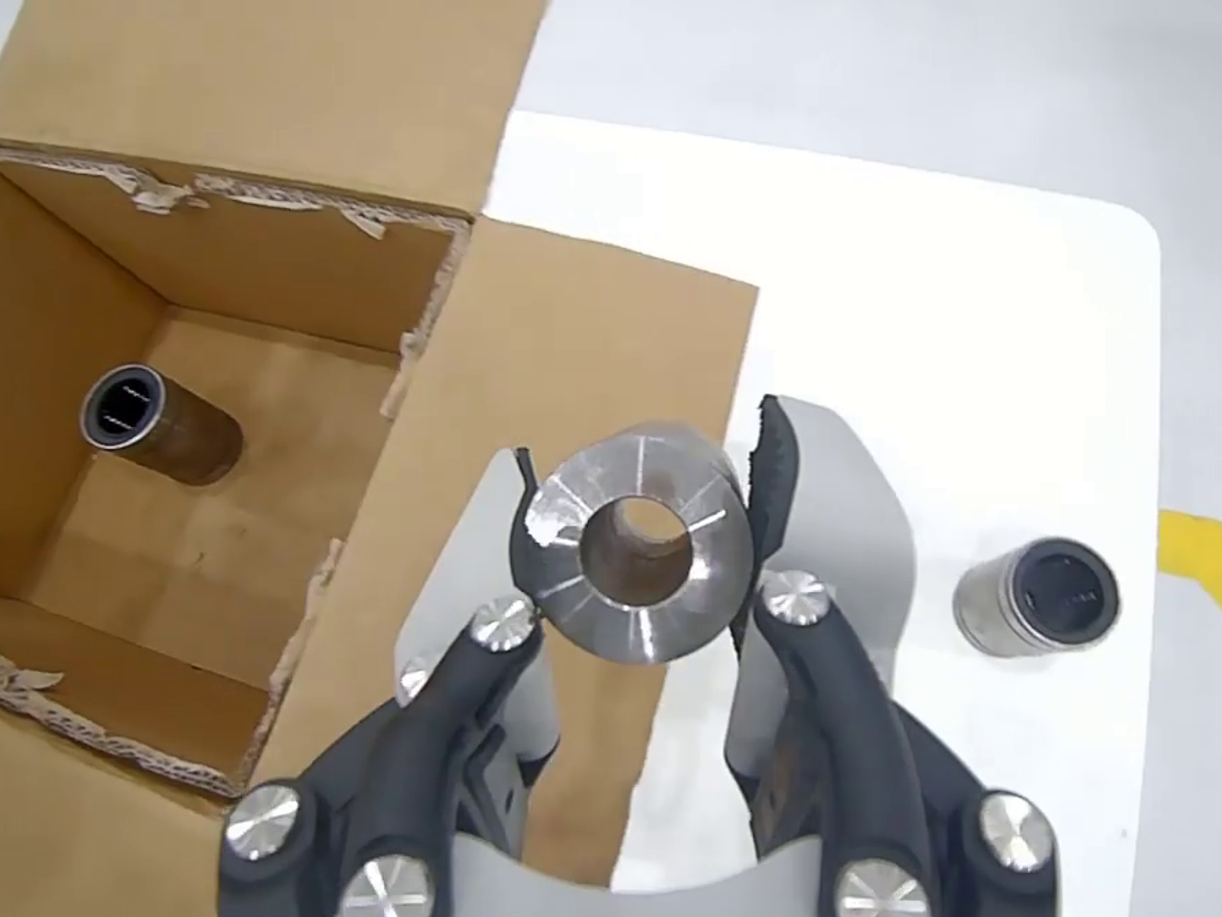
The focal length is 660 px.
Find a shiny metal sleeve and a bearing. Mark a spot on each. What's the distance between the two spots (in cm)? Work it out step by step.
Shiny metal sleeve: pixel (647, 561), depth ≈ 10.8 cm
Bearing: pixel (149, 424), depth ≈ 34.3 cm
Gap across the image ≈ 27.4 cm
Depth gap = 34.3 - 10.8 = 23.5 cm
Total distance = √(gap across the image² + depth gap²) = √(27.4² + 23.5²) = 36.1 cm
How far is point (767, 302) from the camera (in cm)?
43.2
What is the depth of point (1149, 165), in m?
1.207
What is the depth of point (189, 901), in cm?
19.4
